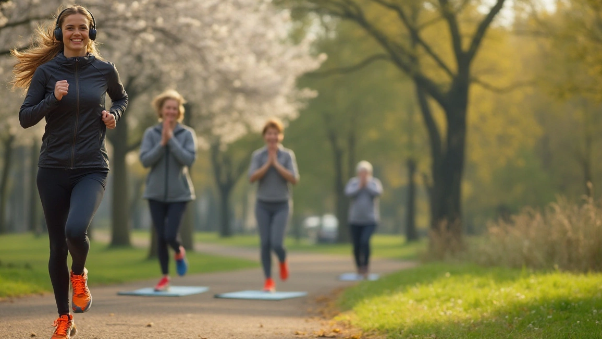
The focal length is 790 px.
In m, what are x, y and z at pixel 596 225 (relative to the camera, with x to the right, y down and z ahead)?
(4.08, 0.77, 10.95)

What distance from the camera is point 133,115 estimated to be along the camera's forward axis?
24605mm

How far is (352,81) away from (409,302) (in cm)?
2536

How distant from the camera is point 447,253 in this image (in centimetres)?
1654

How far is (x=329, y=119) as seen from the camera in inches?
1476

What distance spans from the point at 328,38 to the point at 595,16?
13282 millimetres

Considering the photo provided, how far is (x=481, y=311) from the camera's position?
7284 millimetres

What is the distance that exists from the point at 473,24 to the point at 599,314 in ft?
78.8

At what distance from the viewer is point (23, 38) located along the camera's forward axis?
14.0 metres

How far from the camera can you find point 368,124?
3700cm

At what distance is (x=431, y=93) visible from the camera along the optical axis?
67.0 ft

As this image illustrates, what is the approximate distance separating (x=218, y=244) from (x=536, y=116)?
1820 cm

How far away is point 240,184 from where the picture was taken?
62.7m

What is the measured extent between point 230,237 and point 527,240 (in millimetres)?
37178

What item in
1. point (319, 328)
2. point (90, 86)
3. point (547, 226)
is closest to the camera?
point (90, 86)

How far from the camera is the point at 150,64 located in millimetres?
18853

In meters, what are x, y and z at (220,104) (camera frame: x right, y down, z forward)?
(-2.08, -1.68, 20.50)

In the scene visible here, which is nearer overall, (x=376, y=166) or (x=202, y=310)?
(x=202, y=310)

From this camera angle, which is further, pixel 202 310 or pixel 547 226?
pixel 547 226

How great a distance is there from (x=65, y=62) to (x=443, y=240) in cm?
1291

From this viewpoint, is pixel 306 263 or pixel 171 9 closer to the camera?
pixel 171 9

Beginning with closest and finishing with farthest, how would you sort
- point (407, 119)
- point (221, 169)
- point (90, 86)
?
point (90, 86) < point (407, 119) < point (221, 169)

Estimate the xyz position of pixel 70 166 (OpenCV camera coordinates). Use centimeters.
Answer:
(-158, -2, 544)
